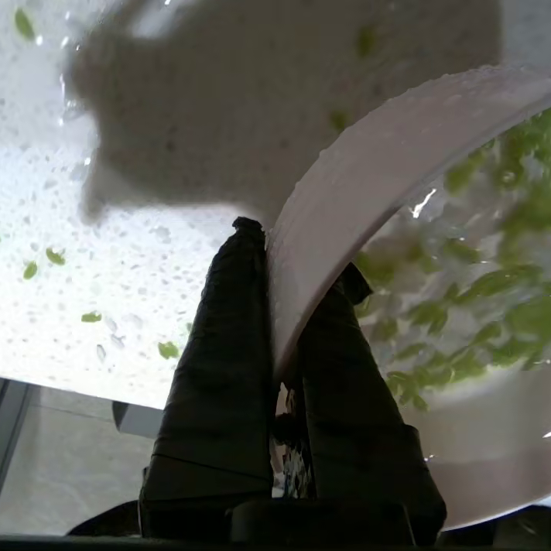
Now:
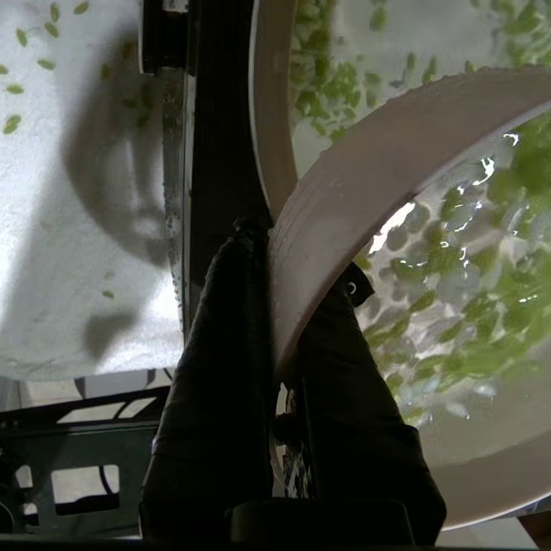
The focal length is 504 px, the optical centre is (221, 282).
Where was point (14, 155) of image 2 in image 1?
out of view
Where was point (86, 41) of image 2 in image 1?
out of view
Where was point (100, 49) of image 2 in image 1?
out of view
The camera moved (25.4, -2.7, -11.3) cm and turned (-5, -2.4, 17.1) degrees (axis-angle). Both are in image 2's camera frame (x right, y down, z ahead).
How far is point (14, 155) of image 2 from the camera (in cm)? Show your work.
Match in image 1: out of view, so can't triangulate
Depth: about 29.2 cm
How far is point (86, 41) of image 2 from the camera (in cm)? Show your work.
Match in image 1: out of view, so can't triangulate
Depth: about 26.5 cm
